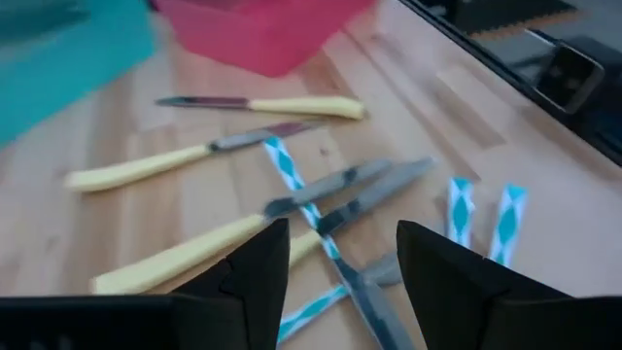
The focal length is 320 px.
You're trying to reach the teal-and-white patterned handle at (512, 203). Move left or right?
Answer: Right
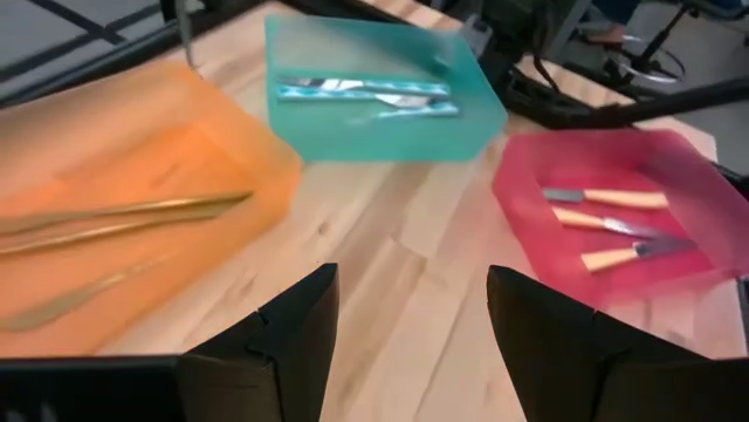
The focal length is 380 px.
You're trying to reach the utensil at (625, 198). Move left or right?
Answer: Right
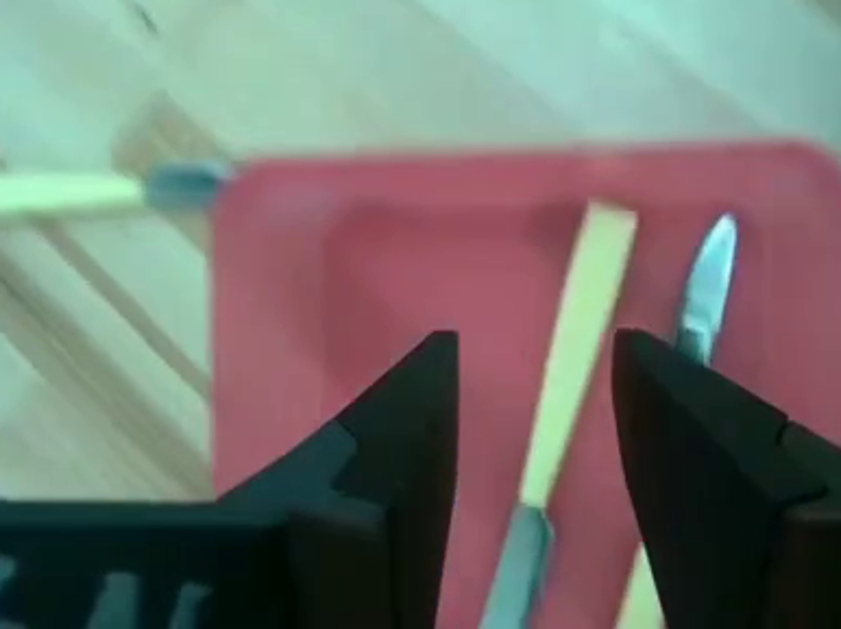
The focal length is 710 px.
You're trying to reach the blade at (709, 279). Move left or right?
Answer: Right
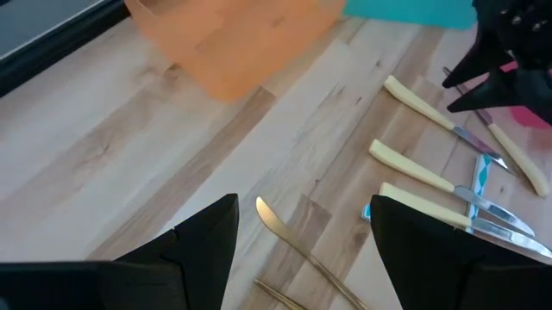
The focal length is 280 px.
You're trying to reach the gold utensil at (272, 222). Move left or right?
Answer: Left
